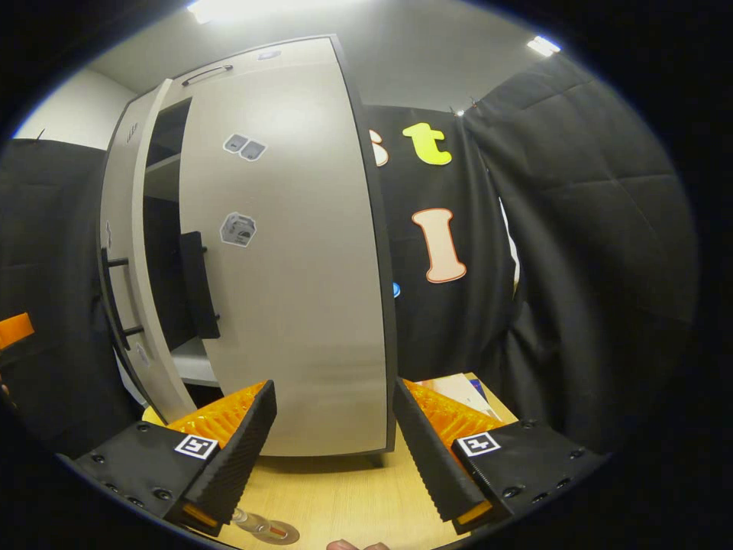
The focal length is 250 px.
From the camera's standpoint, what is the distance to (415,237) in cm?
86.2

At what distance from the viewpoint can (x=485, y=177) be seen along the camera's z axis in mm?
899

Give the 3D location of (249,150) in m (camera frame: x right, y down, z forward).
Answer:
(-0.150, -0.193, 0.258)

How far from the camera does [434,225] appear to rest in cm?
87.9

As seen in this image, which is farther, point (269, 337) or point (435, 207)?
point (435, 207)

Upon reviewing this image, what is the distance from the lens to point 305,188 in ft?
0.902

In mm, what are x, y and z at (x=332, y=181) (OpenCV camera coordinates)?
(-39, -131, 277)

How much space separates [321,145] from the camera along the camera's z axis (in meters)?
0.268

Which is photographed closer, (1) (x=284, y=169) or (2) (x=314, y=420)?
(1) (x=284, y=169)

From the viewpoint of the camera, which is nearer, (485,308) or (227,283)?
(227,283)

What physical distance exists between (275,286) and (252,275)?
34 mm

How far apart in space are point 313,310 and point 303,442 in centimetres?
29.8

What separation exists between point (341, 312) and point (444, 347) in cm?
71.0

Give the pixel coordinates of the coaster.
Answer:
(278, 532)

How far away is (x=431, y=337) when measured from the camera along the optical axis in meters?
0.858

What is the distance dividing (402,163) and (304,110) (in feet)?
2.319

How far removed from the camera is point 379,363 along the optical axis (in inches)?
12.63

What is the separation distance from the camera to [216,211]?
0.264 meters
